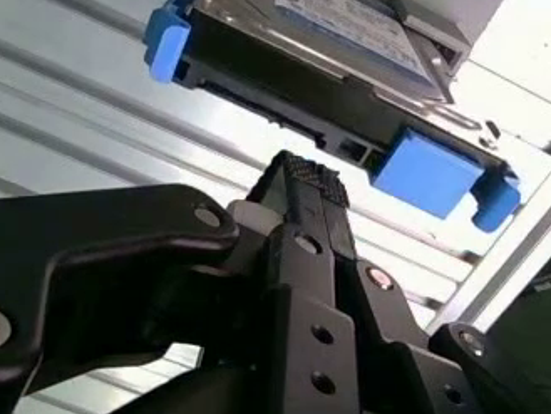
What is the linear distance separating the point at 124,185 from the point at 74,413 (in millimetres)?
198

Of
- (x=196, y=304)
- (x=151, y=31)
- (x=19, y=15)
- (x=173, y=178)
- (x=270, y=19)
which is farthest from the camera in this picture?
(x=173, y=178)

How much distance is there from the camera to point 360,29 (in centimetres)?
24.4

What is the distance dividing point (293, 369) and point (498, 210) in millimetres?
132

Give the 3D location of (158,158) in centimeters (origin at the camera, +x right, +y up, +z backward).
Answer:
(-6.6, 2.7, -37.4)

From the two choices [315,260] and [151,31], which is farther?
[151,31]

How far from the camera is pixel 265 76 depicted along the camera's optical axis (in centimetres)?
18.7

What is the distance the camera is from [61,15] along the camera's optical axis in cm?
33.4

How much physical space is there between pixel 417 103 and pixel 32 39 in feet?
0.737

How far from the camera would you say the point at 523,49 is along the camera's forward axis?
0.341m

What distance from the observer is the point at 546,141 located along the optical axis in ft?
1.202

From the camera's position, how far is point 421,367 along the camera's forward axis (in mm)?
96

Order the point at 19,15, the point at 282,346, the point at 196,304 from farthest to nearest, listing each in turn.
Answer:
the point at 19,15 → the point at 196,304 → the point at 282,346

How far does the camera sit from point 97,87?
353 millimetres

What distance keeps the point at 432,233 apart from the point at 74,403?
0.920ft

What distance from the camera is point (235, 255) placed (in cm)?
11.4

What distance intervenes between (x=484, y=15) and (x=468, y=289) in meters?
0.170

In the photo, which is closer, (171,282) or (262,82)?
(171,282)

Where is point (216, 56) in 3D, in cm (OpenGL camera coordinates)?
(-1.6, 4.1, -18.3)

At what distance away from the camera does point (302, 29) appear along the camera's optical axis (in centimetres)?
20.7

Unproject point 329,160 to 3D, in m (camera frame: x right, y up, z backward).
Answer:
(0.029, 0.026, -0.371)

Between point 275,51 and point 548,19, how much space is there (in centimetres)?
20.6

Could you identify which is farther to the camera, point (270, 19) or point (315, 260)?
point (270, 19)
